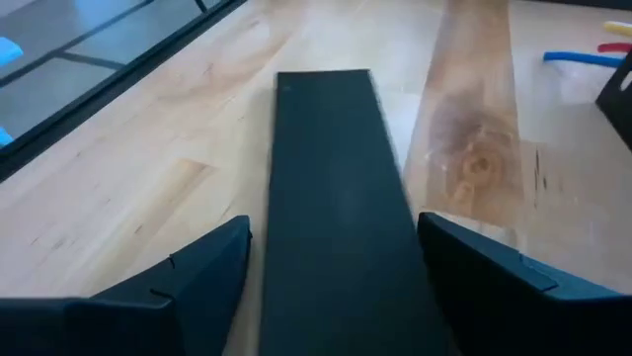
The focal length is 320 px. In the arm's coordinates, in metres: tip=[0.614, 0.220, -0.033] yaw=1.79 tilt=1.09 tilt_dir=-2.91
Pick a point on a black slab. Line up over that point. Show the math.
Black slab: pixel (336, 218)
Where the gripper would land: (345, 231)
Gap right in the image: about -0.003 m
Gap up in the image: about 0.001 m
Image right, in the arm's axes = (cos(yaw), sin(yaw)) = (cos(1.79), sin(1.79)) = (-0.217, 0.976)
Image up, in the arm's axes = (-sin(yaw), cos(yaw)) = (-0.976, -0.217)
Move = gap right * image right + gap up * image up = -0.003 * (-0.217, 0.976) + 0.001 * (-0.976, -0.217) = (0.000, -0.003) m
New position = tip + move = (0.614, 0.220) + (0.000, -0.003) = (0.614, 0.217) m
Distance to move = sqrt(0.000^2 + (-0.003)^2) = 0.003 m
Lined up to begin with (within 0.02 m)? 0.003 < 0.02, so yes
